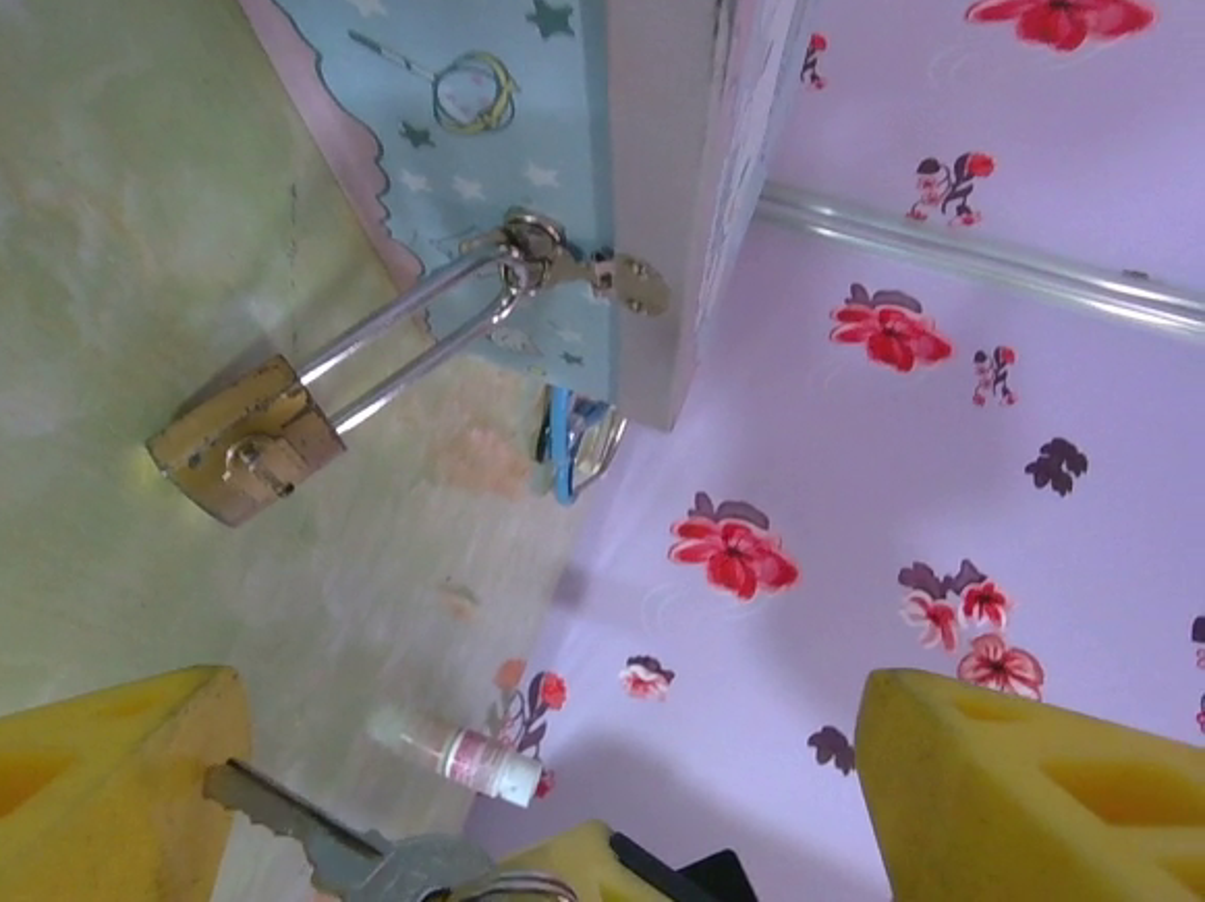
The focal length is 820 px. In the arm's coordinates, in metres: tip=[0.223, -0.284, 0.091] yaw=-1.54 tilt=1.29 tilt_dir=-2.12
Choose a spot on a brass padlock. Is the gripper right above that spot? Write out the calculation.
Brass padlock: at (247, 444)
Going straight down, the gripper lands at: (14, 456)
Error right in the picture ≈ 0.019 m
Error up in the picture ≈ -0.022 m
Picture right, in the arm's axes = (cos(yaw), sin(yaw)) = (cos(-1.54), sin(-1.54)) = (0.031, -1.000)
Picture up, in the arm's axes = (-sin(yaw), cos(yaw)) = (1.000, 0.031)
Move = error right * picture right + error up * picture up = 0.019 * (0.031, -1.000) + (-0.022) * (1.000, 0.031) = (-0.021, -0.020) m
Goal = tip + move = (0.223, -0.284) + (-0.021, -0.020) = (0.202, -0.304) m
Length of the move = sqrt((-0.021)^2 + (-0.020)^2) = 0.029 m
Lined up (within 0.02 m)? 0.029 >= 0.02, so no
